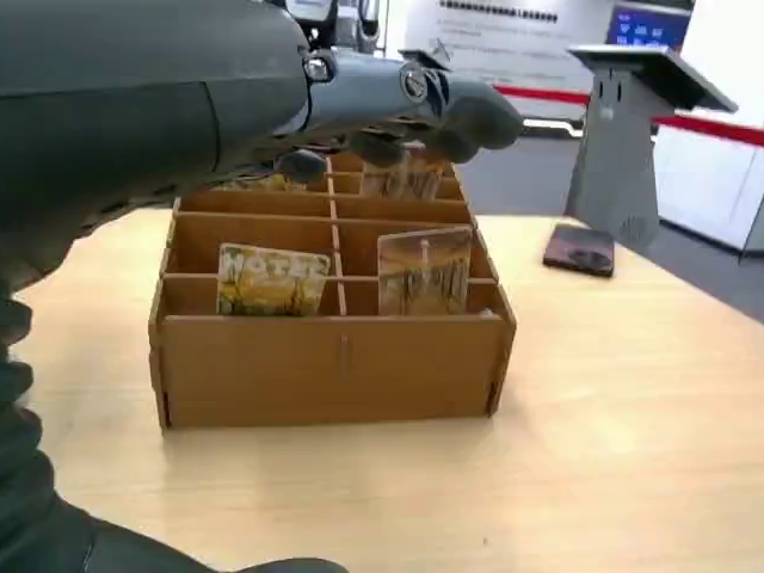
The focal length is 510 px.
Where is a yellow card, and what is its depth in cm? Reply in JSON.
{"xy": [273, 279], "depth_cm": 27.5}
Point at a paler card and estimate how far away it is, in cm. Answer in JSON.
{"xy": [423, 272], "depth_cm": 30.6}
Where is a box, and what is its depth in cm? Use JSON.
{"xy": [333, 364], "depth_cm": 30.0}
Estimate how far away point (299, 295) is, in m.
0.285
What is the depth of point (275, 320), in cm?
28.2
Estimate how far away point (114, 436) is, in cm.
28.9
